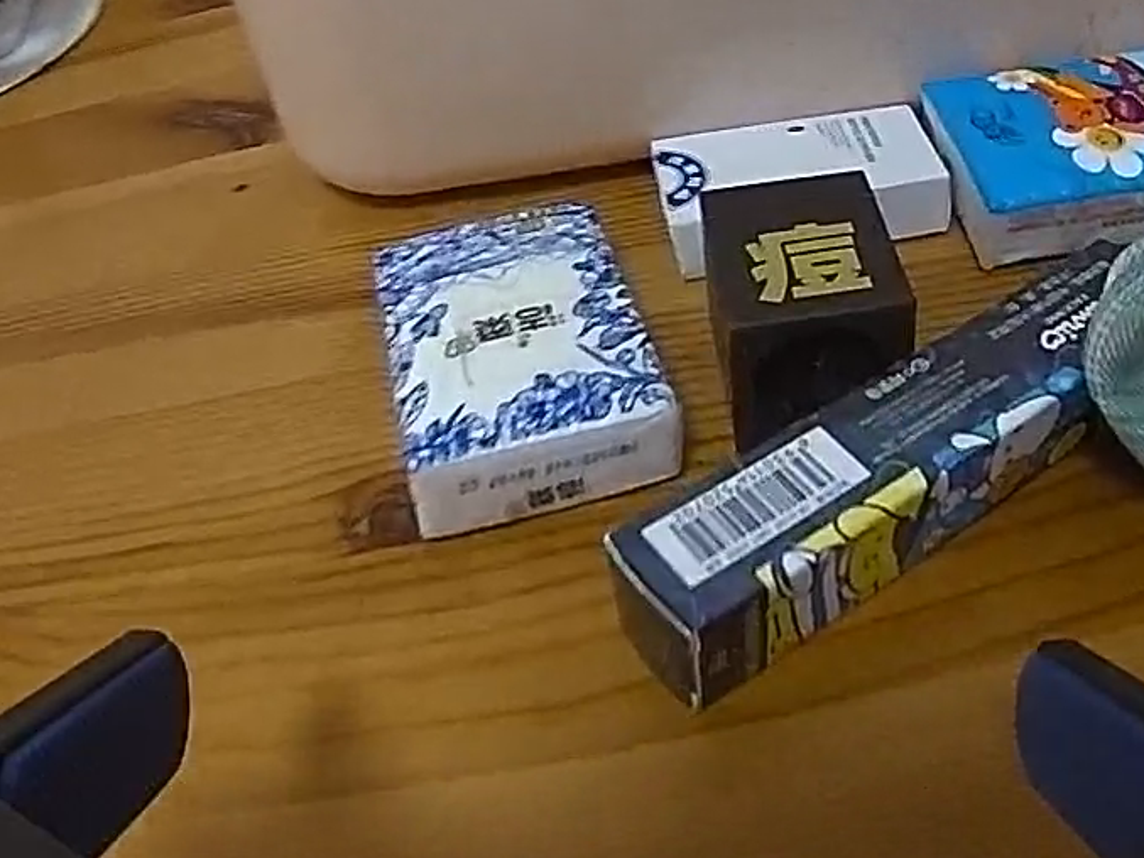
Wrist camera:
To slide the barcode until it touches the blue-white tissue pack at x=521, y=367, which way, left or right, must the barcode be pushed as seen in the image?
left
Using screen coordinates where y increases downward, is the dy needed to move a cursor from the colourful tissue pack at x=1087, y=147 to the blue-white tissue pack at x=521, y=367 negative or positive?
positive
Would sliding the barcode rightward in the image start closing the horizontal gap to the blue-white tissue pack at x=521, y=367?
no
